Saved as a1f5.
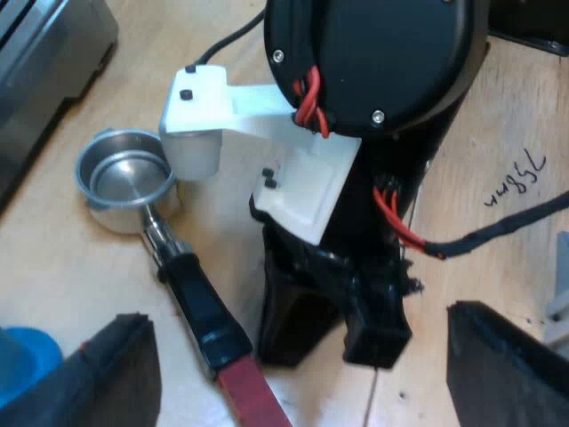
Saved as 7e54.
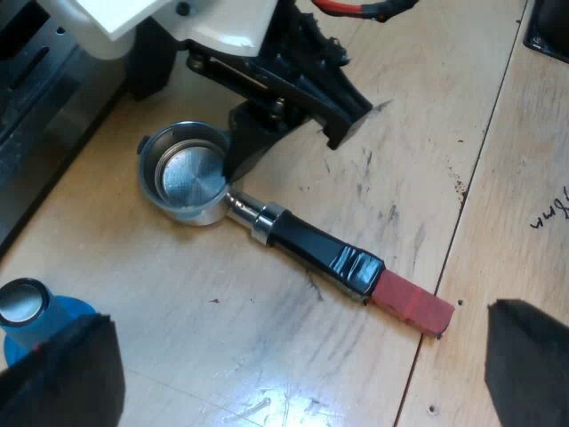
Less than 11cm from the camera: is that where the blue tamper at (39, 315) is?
no
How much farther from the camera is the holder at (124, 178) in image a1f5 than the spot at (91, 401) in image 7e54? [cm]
23.3cm
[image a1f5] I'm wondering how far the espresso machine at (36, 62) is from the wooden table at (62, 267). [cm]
12.5cm
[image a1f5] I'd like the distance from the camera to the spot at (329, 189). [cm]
22.0cm
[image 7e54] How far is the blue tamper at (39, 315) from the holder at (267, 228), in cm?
13.7cm
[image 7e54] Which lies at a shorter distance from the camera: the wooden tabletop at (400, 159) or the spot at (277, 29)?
the spot at (277, 29)
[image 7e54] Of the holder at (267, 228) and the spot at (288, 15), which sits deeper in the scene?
the holder at (267, 228)
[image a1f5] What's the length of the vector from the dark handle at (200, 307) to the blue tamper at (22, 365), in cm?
8.9cm
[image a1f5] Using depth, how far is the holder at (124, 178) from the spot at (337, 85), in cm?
19.9cm
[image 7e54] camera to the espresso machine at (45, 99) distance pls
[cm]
30.9cm
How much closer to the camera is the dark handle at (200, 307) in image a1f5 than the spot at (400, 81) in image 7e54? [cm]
13.7cm
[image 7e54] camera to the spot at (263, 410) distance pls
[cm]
29.8cm
